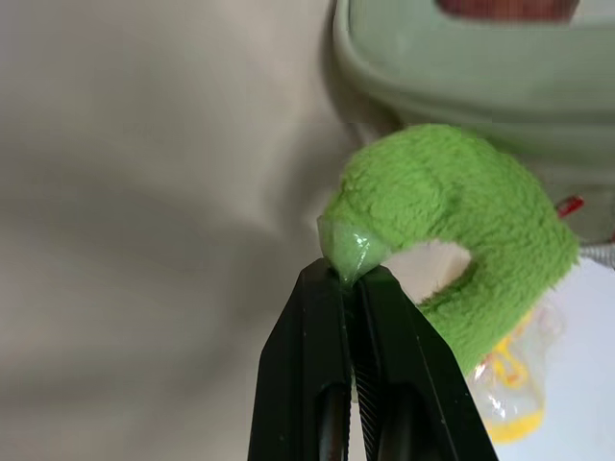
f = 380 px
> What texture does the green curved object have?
Soft and fuzzy
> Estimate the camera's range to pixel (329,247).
Approximately 8.0 cm
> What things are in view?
Black gripper, fuzzy green object, pale green container, clear and yellow wrapper
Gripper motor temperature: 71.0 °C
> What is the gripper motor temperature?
71.0 °C
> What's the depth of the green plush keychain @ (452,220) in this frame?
Approximately 8.5 cm
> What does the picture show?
A dark gripper is at a fuzzy, curved green object beside a pale green container and a clear plastic wrapper with yellow markings.
